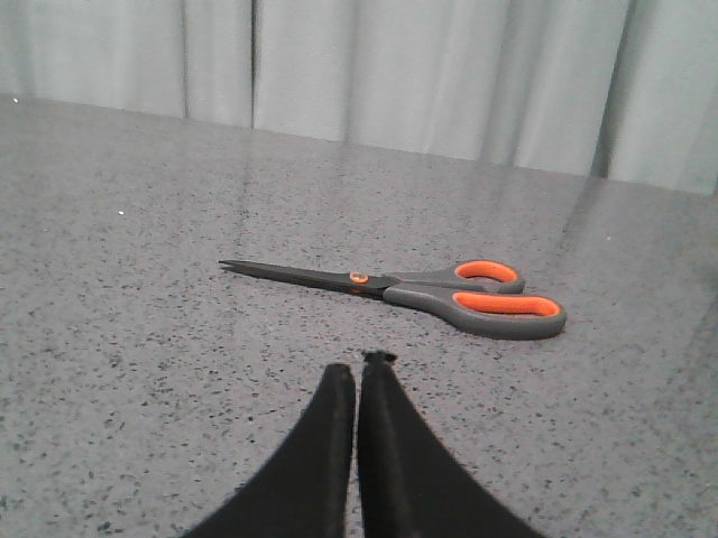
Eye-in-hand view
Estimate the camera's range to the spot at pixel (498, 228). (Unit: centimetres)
45.8 centimetres
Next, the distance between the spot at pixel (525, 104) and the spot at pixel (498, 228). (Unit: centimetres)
23.1 centimetres
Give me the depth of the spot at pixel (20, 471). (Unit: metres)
0.182 metres
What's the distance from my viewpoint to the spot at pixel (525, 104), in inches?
24.6 inches
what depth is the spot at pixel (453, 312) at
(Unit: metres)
0.304 metres
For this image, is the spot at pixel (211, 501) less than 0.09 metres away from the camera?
No
